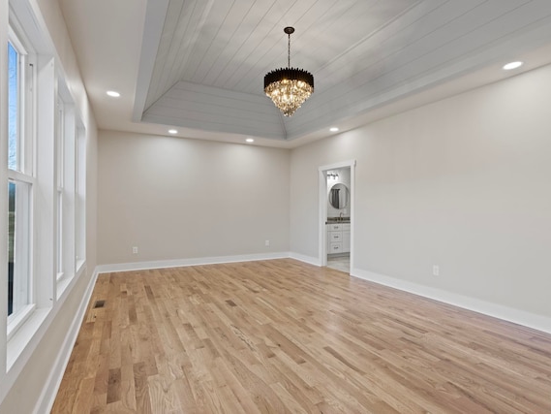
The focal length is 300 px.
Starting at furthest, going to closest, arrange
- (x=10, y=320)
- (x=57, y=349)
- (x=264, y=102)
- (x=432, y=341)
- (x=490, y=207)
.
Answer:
(x=264, y=102), (x=490, y=207), (x=432, y=341), (x=57, y=349), (x=10, y=320)

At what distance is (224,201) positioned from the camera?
6.55 meters

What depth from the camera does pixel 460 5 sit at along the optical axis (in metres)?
2.77

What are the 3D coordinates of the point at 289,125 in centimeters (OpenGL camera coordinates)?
(28, 166, -619)

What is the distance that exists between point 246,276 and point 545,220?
159 inches

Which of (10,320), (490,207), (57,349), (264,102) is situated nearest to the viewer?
(10,320)

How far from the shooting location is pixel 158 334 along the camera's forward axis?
113 inches

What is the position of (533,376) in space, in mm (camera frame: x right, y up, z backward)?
(1846, -1213, -2136)

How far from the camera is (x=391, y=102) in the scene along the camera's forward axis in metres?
4.02

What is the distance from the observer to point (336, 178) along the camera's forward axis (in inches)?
294

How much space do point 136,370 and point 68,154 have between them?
2.09 metres

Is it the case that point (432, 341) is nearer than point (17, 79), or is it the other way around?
point (17, 79)

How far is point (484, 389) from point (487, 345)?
0.79 m

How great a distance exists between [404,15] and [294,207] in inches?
179

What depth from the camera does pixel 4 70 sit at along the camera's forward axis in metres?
1.17

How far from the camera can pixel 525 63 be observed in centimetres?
291

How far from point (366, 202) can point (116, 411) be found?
4.34 meters

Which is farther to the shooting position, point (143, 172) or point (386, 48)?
point (143, 172)

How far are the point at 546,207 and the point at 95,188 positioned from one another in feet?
19.6

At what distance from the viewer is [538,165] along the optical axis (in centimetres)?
300

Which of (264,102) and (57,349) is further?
(264,102)

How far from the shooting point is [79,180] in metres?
3.57

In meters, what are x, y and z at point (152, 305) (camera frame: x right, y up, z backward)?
(-1.48, -1.19, -3.68)
